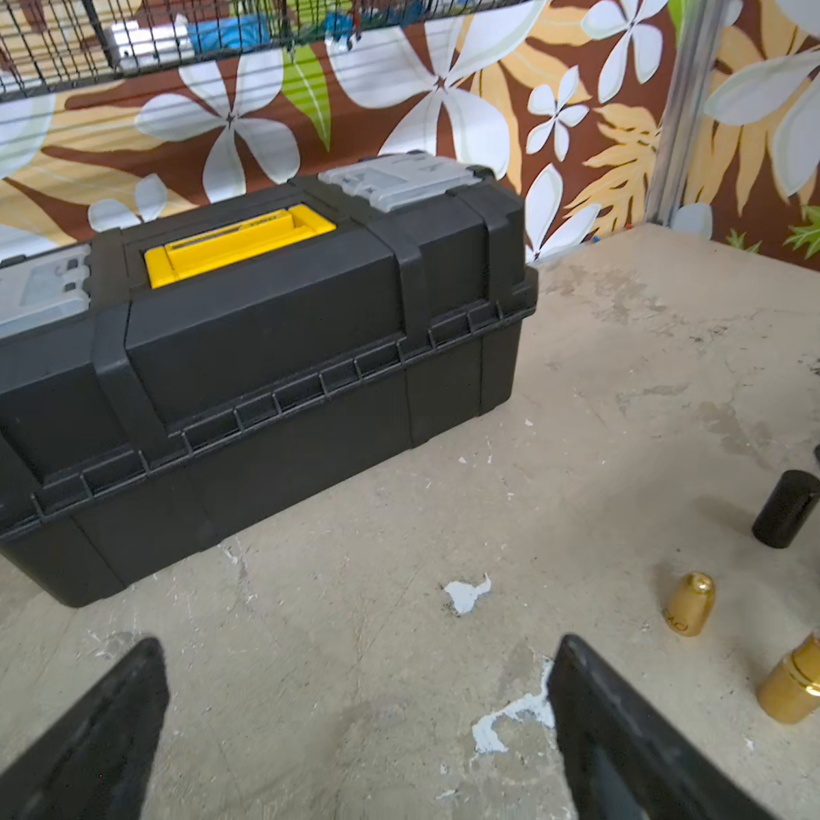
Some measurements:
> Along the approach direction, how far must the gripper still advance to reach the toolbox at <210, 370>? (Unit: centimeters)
The toolbox at <210, 370>: 19.0 centimeters.
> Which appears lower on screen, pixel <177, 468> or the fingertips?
The fingertips are lower in the shot.
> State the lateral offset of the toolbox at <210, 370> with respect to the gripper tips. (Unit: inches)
3.6 inches to the left or so.
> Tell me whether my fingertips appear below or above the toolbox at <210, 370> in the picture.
The fingertips appear below the toolbox at <210, 370> in the picture.
